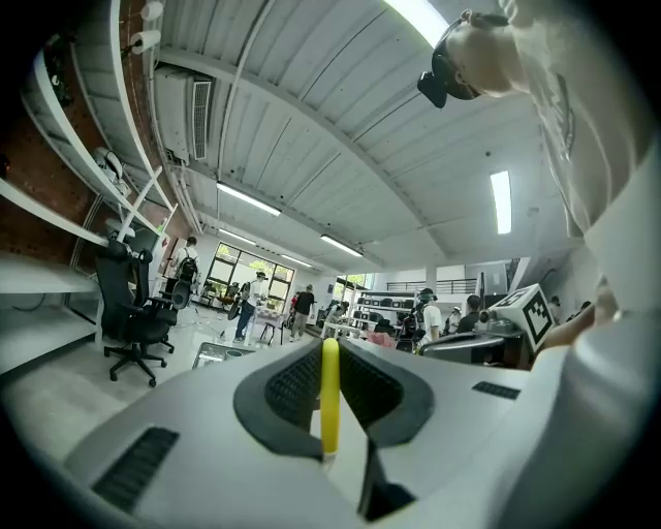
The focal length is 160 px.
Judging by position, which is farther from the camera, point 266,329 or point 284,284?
point 284,284

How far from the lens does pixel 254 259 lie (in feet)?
17.424

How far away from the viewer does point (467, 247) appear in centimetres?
281.2

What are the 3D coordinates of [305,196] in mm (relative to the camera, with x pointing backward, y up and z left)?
(-2729, 1231, 430)

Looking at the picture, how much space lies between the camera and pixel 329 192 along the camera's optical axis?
8.185 feet

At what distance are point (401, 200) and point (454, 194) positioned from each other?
32.93 inches

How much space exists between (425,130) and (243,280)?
5.946 m

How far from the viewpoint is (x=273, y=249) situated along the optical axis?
5246 millimetres

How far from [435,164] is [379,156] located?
2.313ft

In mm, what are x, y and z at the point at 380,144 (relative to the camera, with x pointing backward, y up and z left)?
(-1492, 1379, -601)

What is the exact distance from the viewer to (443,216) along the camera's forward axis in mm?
2269

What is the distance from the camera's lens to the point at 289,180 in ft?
7.787

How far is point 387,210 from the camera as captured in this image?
2563 millimetres

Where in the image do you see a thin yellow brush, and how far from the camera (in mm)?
(331, 397), 89 mm

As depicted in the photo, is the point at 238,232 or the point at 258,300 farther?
the point at 238,232

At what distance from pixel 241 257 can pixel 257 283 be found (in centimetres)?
276.0

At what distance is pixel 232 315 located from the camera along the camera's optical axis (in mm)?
2769

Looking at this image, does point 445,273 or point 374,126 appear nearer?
point 374,126
